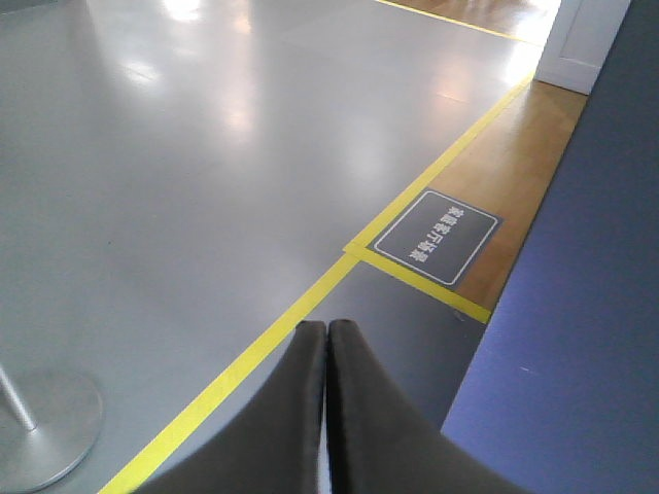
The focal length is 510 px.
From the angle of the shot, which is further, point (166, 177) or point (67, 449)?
point (166, 177)

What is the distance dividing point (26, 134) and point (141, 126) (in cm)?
42.7

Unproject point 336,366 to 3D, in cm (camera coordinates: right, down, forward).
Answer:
(0.1, 2.6, 9.6)

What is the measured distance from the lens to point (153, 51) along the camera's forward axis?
2.73m

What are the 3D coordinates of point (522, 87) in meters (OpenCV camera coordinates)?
(1.007, -0.742, 2.666)

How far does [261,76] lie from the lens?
2.57 meters

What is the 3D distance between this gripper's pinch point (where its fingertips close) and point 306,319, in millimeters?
1267

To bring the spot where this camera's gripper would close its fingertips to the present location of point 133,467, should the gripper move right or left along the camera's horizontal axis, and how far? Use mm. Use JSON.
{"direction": "left", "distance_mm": 406}

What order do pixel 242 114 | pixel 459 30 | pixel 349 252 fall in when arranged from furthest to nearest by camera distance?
pixel 459 30
pixel 242 114
pixel 349 252

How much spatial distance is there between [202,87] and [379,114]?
2.791 feet

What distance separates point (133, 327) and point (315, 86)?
5.274 ft

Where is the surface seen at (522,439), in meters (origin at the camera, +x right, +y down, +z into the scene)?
(0.258, 0.280, 0.683)

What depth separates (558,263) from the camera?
1.716 ft

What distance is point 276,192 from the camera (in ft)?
5.95

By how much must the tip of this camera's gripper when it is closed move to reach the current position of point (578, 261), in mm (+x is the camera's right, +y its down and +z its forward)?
(248, 2, 390)

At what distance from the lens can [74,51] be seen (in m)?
2.66

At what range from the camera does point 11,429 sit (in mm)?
1097

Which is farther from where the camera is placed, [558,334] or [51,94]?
[51,94]

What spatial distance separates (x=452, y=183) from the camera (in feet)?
6.31

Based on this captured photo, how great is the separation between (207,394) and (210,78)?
176.9 centimetres

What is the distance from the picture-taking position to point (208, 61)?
2.68 m

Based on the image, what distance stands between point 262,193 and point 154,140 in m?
0.56

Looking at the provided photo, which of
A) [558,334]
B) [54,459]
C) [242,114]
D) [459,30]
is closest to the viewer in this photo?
[558,334]

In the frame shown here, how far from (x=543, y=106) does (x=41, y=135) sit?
7.350 feet

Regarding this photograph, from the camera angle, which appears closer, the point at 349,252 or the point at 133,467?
the point at 133,467

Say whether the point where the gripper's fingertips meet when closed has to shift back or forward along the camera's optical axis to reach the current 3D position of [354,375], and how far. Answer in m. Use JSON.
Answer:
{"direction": "back", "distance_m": 0.030}

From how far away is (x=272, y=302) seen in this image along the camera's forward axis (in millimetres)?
1411
